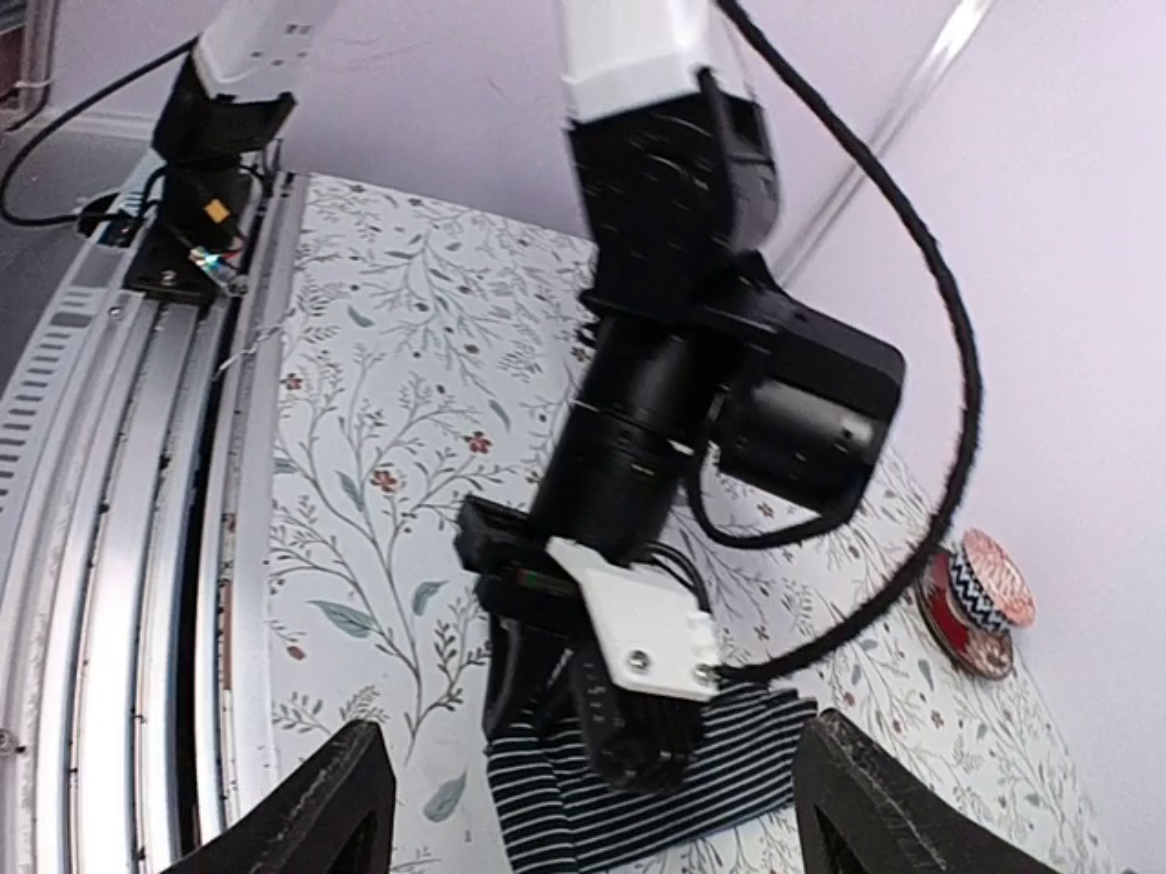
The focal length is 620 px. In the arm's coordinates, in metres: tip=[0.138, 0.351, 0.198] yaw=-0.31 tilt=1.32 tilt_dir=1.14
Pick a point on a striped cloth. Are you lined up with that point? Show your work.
Striped cloth: pixel (569, 823)
Spot straight below the gripper: (394, 870)
Error right in the image ~ 0.072 m
Error up in the image ~ 0.030 m
Image right, in the arm's axes = (cos(yaw), sin(yaw)) = (cos(-0.31), sin(-0.31)) = (0.952, -0.305)
Image up, in the arm's axes = (-sin(yaw), cos(yaw)) = (0.305, 0.952)
Move = error right * image right + error up * image up = 0.072 * (0.952, -0.305) + 0.030 * (0.305, 0.952) = (0.078, 0.007) m
Goal = tip + move = (0.138, 0.351) + (0.078, 0.007) = (0.216, 0.358) m
Length of the move = sqrt(0.078**2 + 0.007**2) = 0.078 m
Lined up (within 0.02 m)? 0.078 >= 0.02, so no
